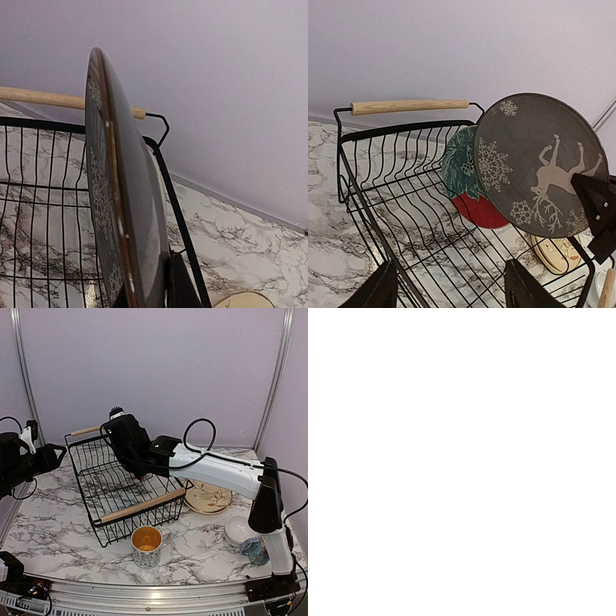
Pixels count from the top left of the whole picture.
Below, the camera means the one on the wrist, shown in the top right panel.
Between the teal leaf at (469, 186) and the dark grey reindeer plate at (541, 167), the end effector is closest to the dark grey reindeer plate.
